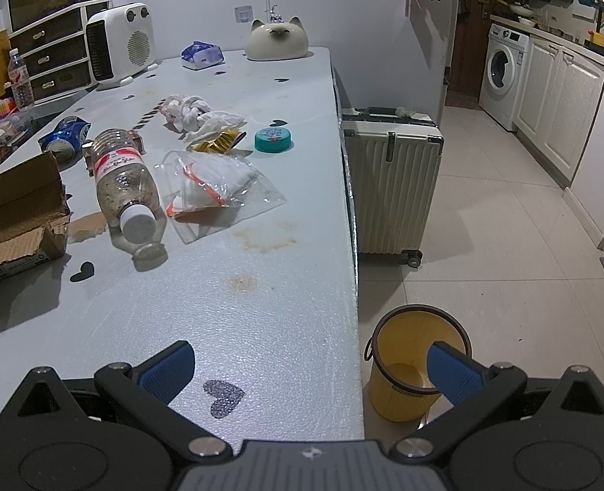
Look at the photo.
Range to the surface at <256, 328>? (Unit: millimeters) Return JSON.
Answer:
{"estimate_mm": 238}
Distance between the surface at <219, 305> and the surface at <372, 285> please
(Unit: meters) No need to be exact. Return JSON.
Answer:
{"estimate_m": 1.03}
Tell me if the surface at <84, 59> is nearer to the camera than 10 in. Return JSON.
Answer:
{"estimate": false}
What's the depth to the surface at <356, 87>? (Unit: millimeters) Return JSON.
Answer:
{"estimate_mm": 1079}
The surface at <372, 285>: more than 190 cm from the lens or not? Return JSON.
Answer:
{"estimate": false}
